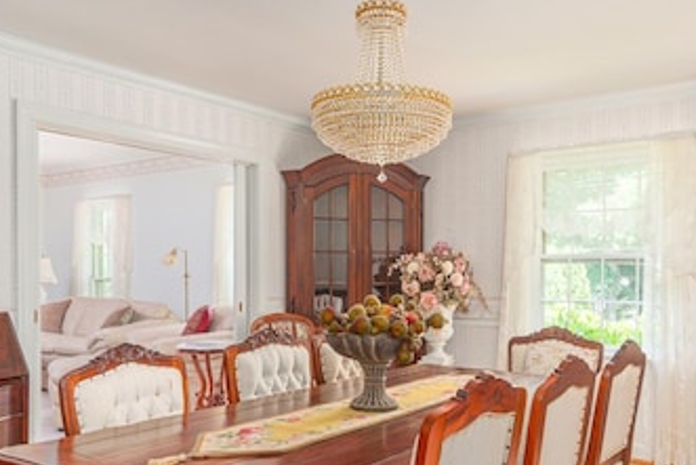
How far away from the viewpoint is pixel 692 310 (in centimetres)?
409

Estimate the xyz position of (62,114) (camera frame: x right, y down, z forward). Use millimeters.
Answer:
(-1560, -637, 3677)

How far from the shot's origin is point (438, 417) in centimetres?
140

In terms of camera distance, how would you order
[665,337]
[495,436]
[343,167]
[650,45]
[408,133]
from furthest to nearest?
[343,167] → [665,337] → [650,45] → [408,133] → [495,436]

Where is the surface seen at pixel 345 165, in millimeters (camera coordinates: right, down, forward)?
(-7, -499, 4958)

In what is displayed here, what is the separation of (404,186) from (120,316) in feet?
11.5

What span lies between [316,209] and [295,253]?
374mm

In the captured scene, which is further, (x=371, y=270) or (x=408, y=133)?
(x=371, y=270)

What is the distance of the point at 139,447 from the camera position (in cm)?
190

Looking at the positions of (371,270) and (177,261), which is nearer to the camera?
(371,270)

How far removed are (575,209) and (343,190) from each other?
1.71m

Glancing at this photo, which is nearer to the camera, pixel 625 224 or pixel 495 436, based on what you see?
pixel 495 436

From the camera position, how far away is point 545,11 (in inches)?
119

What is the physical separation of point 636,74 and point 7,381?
12.5ft

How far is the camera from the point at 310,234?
4.87 metres

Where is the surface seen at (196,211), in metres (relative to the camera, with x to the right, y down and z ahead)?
(-1.64, -0.22, 7.22)

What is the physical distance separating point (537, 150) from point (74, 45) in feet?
10.3

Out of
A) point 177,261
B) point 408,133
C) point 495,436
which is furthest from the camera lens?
point 177,261

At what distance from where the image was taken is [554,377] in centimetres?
187

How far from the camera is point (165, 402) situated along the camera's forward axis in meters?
2.41

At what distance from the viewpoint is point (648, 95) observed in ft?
14.2

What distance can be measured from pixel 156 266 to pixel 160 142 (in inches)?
141

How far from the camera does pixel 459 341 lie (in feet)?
17.2
